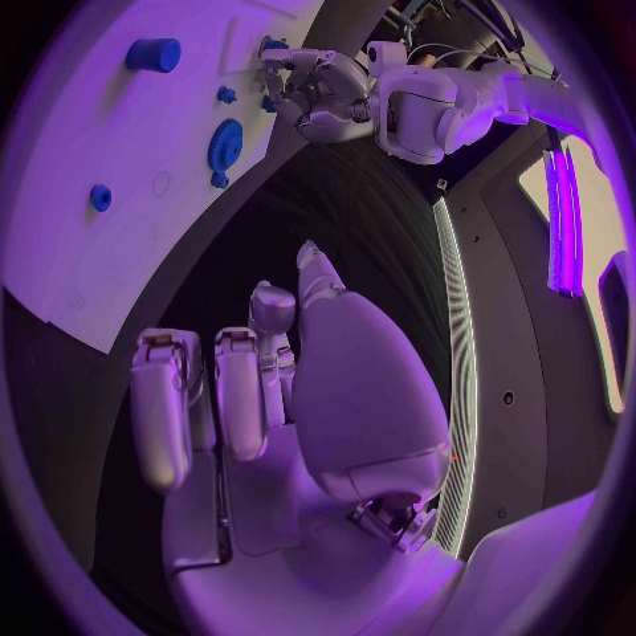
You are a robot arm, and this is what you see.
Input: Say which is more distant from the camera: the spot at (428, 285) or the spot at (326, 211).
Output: The spot at (428, 285)
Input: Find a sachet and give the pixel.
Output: No sachet visible
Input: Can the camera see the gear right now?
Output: Yes
